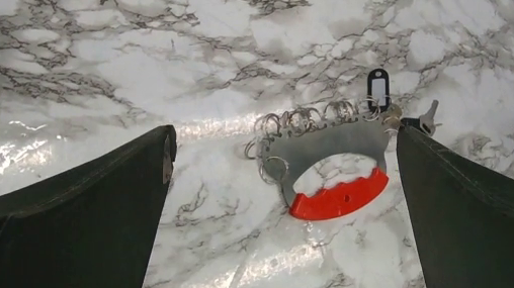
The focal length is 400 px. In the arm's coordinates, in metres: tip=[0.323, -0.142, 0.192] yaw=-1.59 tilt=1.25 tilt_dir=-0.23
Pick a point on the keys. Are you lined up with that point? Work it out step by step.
Keys: at (427, 113)
Where the gripper would land, going straight down: (164, 173)
Error right in the picture ≈ 0.290 m
Error up in the picture ≈ 0.083 m
Picture right, in the arm's axes = (cos(yaw), sin(yaw)) = (cos(-1.59), sin(-1.59)) = (-0.019, -1.000)
Picture up, in the arm's axes = (-sin(yaw), cos(yaw)) = (1.000, -0.019)
Move = error right × picture right + error up × picture up = 0.290 × (-0.019, -1.000) + 0.083 × (1.000, -0.019) = (0.077, -0.292) m
Target = tip + move = (0.323, -0.142) + (0.077, -0.292) = (0.400, -0.434) m
Distance to move = √(0.077² + (-0.292)²) = 0.302 m
Lined up (within 0.02 m)? 0.302 ≥ 0.02, so no
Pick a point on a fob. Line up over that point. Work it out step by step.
Fob: at (377, 86)
Where the gripper would land, going straight down: (164, 173)
Error right in the picture ≈ 0.213 m
Error up in the picture ≈ 0.102 m
Picture right, in the arm's axes = (cos(yaw), sin(yaw)) = (cos(-1.59), sin(-1.59)) = (-0.019, -1.000)
Picture up, in the arm's axes = (-sin(yaw), cos(yaw)) = (1.000, -0.019)
Move = error right × picture right + error up × picture up = 0.213 × (-0.019, -1.000) + 0.102 × (1.000, -0.019) = (0.098, -0.215) m
Target = tip + move = (0.323, -0.142) + (0.098, -0.215) = (0.421, -0.357) m
Distance to move = √(0.098² + (-0.215)²) = 0.236 m
Already lined up (within 0.02 m)? 0.236 ≥ 0.02, so no
